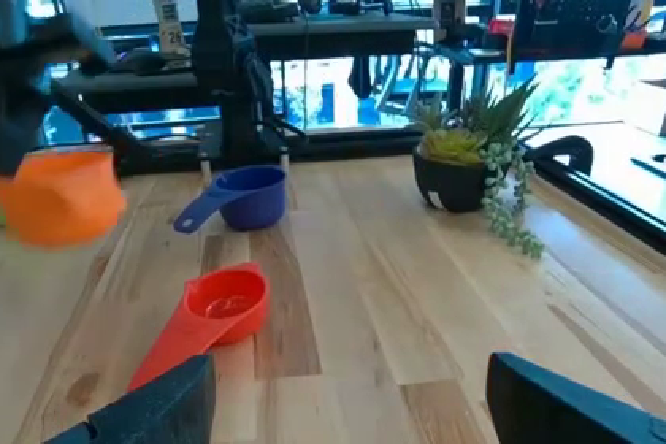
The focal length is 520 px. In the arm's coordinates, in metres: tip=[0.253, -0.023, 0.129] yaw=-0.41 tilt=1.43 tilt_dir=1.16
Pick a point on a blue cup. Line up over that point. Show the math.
Blue cup: at (246, 195)
Spot straight below the gripper: below the image
Error right in the image ≈ -0.073 m
Error up in the image ≈ 0.393 m
Image right, in the arm's axes = (cos(yaw), sin(yaw)) = (cos(-0.41), sin(-0.41)) = (0.917, -0.399)
Image up, in the arm's axes = (-sin(yaw), cos(yaw)) = (0.399, 0.917)
Move = error right × image right + error up × image up = -0.073 × (0.917, -0.399) + 0.393 × (0.399, 0.917) = (0.090, 0.390) m
Target = tip + move = (0.253, -0.023) + (0.090, 0.390) = (0.343, 0.367) m
Distance to move = √(0.090² + 0.390²) = 0.400 m
Lined up before the move (within 0.02 m)? 0.400 ≥ 0.02, so no
